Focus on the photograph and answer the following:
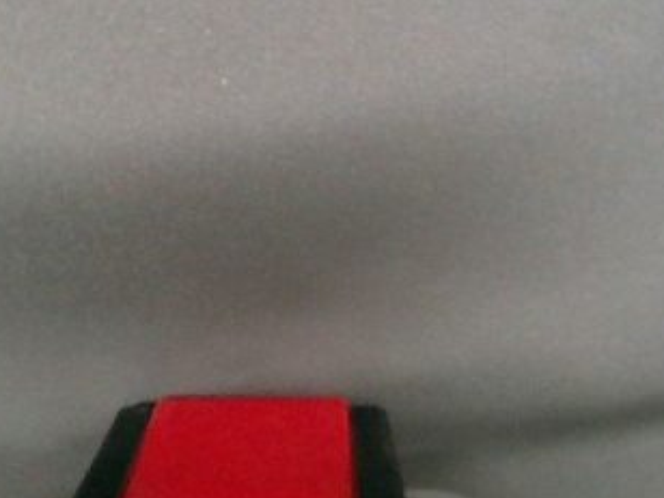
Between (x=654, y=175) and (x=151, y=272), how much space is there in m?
0.09

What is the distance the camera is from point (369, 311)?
0.15 meters

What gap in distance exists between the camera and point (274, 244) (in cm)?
14.3

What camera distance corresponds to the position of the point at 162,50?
13.3cm

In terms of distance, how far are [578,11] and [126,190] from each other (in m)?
0.08

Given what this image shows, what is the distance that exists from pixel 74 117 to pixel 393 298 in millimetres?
62

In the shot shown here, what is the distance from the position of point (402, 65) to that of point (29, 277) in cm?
7.4

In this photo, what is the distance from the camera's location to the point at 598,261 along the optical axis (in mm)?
144

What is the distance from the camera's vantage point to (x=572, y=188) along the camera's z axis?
0.14 m

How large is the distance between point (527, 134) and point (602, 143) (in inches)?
0.49

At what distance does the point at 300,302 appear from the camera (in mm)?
146

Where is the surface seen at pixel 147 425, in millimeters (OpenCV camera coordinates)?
(-32, 30, 147)

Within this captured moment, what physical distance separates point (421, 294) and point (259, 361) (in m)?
0.03

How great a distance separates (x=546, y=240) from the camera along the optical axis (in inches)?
5.62

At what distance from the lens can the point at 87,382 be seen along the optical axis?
14.9 cm

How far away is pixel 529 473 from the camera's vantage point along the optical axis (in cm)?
15.5

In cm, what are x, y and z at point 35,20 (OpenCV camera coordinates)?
(-4.9, -3.7, 13.1)

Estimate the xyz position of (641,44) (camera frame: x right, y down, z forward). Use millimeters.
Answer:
(50, -33, 134)
